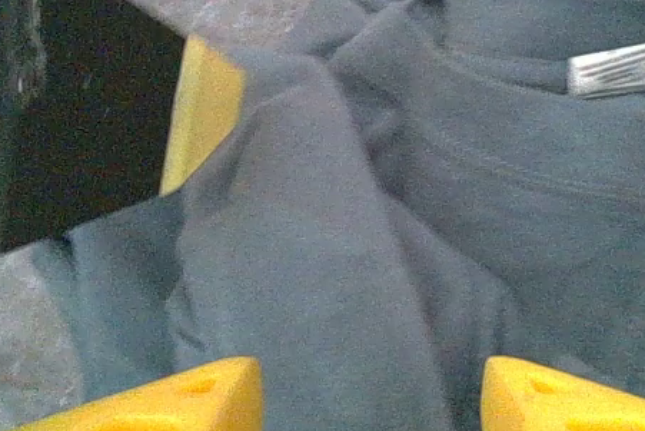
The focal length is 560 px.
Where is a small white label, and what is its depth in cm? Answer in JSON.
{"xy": [619, 70], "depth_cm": 16.8}
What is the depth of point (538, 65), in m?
0.172
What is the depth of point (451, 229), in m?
0.185
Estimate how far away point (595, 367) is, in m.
0.164
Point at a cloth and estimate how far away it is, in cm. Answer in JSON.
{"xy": [411, 214], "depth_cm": 19.2}
